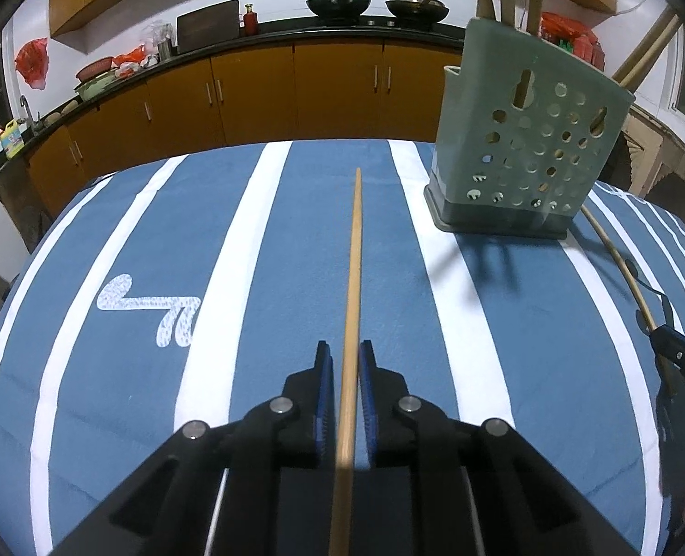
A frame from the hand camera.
<question>Any idea how far the worktop at pixel 113,239 is from point 533,325? Round it.</question>
<answer>roughly 33 cm</answer>
<question>How far into the scene is the worktop at pixel 113,239, counting from the camera? Round it.</question>
<answer>roughly 19 cm</answer>
<question>Depth of point 542,215 from the viewer? Round it.</question>
<answer>roughly 17 cm</answer>
<question>How far away does point 206,332 sit from the point where this was shot? Round it.</question>
<answer>roughly 14 cm</answer>
